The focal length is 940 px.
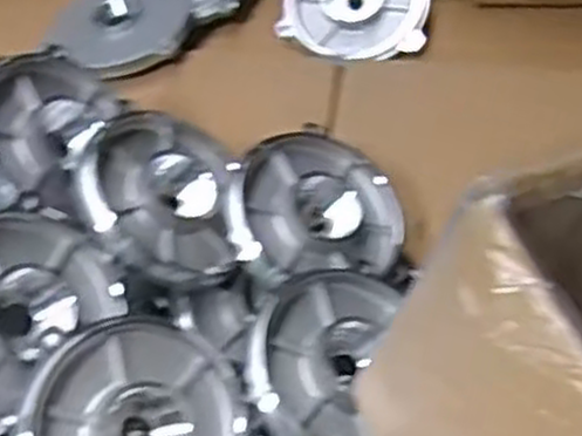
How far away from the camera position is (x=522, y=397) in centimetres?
34.3

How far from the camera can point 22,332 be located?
47.9cm

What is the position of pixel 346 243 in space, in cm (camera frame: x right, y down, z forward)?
(3.3, 1.5, 57.2)

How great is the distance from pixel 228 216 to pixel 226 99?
204 mm

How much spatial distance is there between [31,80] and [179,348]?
0.188 m

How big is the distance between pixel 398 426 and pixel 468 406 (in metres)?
0.052

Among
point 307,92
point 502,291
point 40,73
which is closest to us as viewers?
point 502,291

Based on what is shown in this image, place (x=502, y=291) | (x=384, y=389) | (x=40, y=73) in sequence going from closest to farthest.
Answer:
(x=502, y=291) → (x=384, y=389) → (x=40, y=73)

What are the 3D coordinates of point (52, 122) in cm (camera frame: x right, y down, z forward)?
(-13.7, -5.5, 53.9)

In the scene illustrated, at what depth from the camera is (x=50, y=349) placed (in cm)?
45.9

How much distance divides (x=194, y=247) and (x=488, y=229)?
22.8 cm

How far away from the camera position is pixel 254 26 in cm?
81.1

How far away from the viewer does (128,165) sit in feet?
1.792

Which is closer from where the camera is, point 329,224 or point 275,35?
point 329,224

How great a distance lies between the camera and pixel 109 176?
536 millimetres

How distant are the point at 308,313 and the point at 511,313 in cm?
18.1

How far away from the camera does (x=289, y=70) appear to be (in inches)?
30.02

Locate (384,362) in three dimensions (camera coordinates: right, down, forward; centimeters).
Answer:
(4.3, 6.5, 42.9)

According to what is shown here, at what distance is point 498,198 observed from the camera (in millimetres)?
377

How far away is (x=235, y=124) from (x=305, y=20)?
0.456ft

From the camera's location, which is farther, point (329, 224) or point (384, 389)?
point (329, 224)

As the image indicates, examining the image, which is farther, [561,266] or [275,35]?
[275,35]

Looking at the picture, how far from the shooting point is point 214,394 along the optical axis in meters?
0.489
